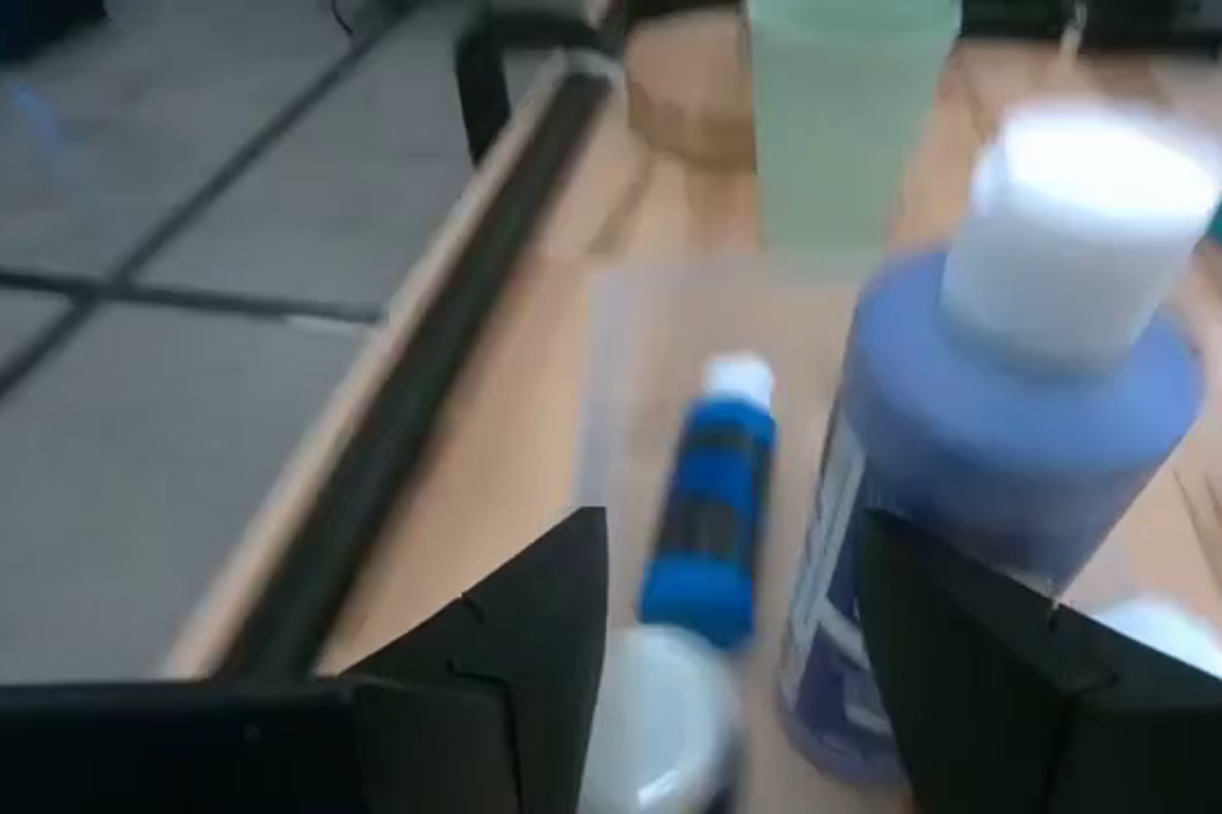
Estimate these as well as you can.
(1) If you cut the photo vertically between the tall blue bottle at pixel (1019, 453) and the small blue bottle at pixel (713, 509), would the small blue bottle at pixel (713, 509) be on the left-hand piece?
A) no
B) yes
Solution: B) yes
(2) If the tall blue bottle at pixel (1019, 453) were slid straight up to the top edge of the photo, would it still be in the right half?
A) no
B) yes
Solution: B) yes
